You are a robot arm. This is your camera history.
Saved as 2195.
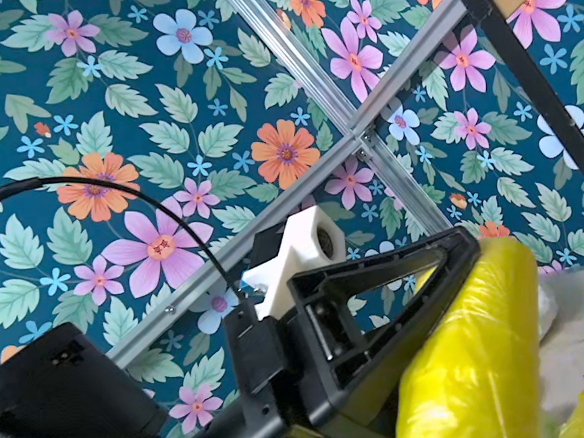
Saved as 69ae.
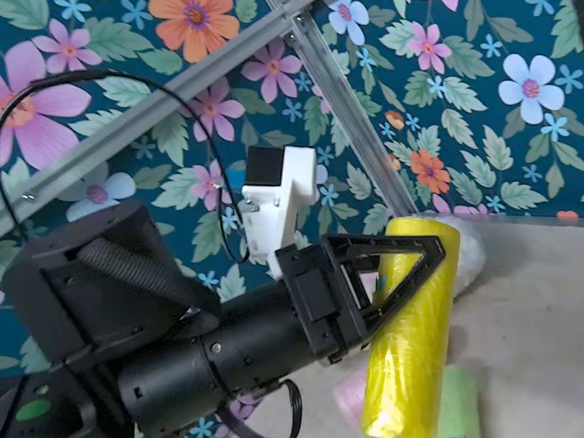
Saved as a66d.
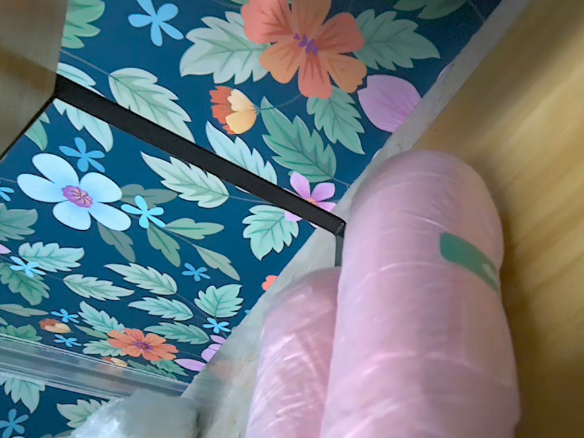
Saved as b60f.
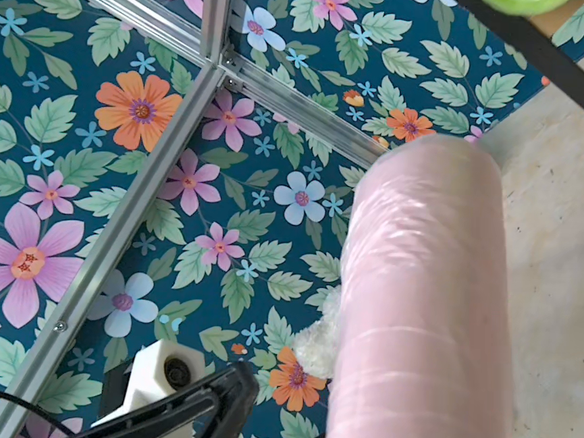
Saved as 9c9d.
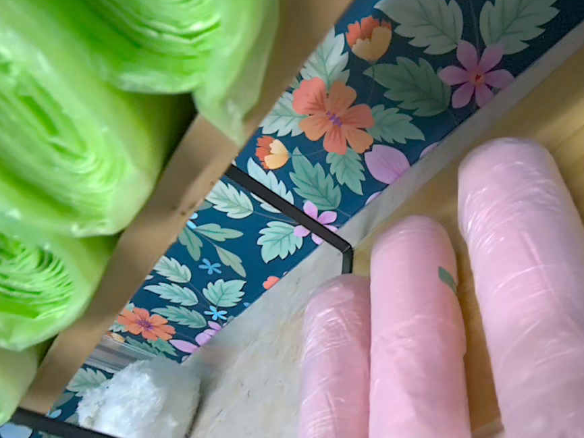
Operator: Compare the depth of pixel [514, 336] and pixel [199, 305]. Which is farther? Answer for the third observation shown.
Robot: pixel [199, 305]
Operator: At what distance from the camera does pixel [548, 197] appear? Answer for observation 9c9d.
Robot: ~18 cm
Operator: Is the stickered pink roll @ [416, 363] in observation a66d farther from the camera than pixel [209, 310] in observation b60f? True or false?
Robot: false
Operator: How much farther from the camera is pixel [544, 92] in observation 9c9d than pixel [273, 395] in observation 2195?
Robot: 13 cm
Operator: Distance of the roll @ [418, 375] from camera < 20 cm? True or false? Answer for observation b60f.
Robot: true
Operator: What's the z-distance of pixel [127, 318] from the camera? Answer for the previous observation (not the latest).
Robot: ~70 cm
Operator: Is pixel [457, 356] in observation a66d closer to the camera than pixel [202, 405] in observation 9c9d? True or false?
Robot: true
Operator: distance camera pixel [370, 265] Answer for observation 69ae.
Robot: ~25 cm
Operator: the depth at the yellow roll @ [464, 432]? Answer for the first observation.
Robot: ~12 cm
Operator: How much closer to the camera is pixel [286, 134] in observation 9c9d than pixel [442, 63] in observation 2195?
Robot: 16 cm
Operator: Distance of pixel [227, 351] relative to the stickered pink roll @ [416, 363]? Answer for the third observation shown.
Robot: ~44 cm
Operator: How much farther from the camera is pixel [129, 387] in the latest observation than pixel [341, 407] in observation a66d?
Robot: 43 cm
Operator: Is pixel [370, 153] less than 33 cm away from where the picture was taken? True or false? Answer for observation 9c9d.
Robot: false
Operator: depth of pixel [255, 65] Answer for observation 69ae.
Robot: ~76 cm
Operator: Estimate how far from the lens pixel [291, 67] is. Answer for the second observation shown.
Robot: ~78 cm
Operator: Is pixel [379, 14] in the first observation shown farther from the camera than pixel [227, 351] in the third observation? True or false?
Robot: true
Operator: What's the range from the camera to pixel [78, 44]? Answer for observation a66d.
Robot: ~37 cm
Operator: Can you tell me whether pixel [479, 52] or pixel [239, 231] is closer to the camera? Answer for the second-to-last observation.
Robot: pixel [479, 52]
